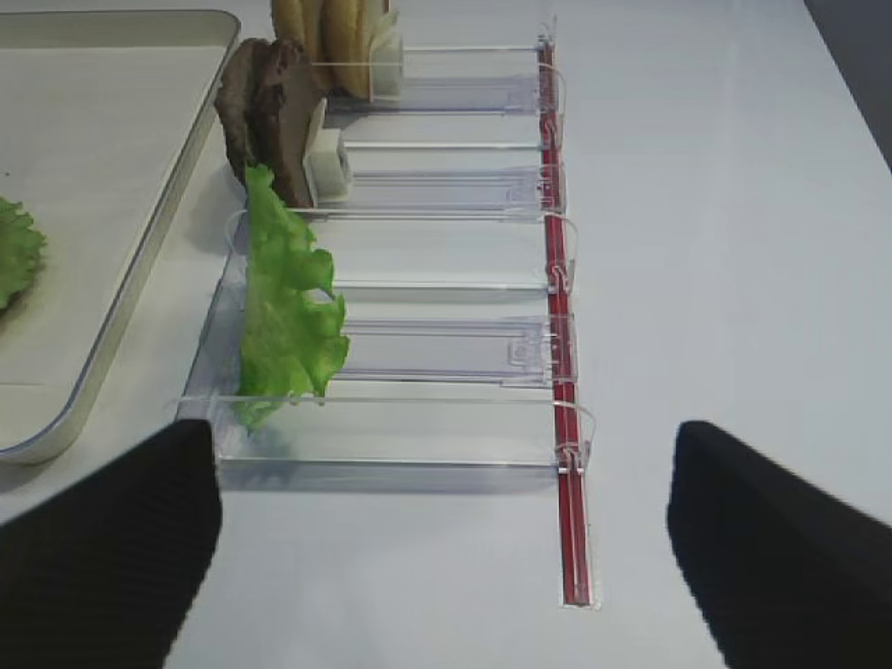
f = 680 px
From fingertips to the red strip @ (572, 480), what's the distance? 0.195 metres
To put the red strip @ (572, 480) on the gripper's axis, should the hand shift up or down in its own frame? down
